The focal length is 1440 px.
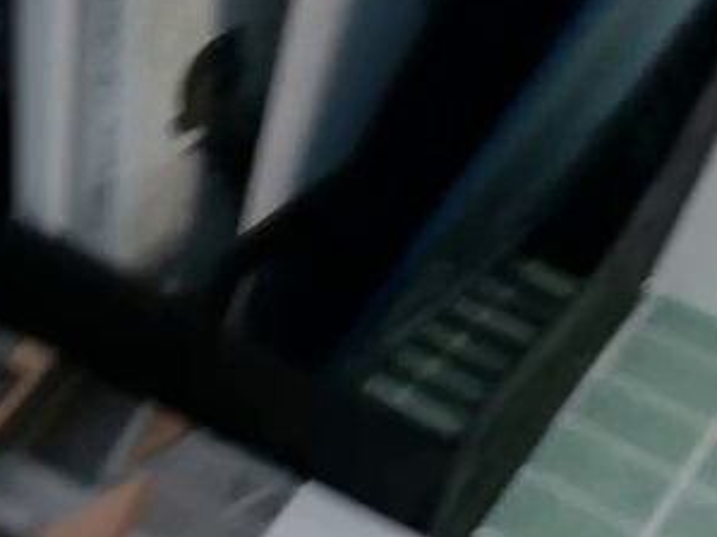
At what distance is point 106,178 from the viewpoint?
39.0cm

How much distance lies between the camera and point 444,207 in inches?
14.77

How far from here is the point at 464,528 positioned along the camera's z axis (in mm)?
429

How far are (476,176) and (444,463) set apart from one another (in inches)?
2.86

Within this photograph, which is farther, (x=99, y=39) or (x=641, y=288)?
(x=641, y=288)

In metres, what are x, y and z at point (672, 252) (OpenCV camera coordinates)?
(0.127, -0.006, 0.600)

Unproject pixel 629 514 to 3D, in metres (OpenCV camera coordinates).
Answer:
(0.090, 0.082, 0.491)

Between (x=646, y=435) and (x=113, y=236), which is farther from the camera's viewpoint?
(x=646, y=435)

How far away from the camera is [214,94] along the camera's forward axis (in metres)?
0.40

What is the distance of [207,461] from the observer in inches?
14.98

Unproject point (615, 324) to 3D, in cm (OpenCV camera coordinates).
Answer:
(9.5, 2.1, 54.6)

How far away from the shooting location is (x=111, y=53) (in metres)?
0.37

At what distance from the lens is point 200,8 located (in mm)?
379

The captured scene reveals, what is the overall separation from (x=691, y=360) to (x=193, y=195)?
0.24 metres

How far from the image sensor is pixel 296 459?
38.2 centimetres

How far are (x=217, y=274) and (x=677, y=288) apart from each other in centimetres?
26.5

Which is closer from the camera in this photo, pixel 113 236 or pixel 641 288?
pixel 113 236

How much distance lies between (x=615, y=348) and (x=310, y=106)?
0.21 m

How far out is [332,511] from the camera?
37.2cm

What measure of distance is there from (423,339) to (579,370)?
2.50 inches

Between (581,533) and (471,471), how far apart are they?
100 millimetres
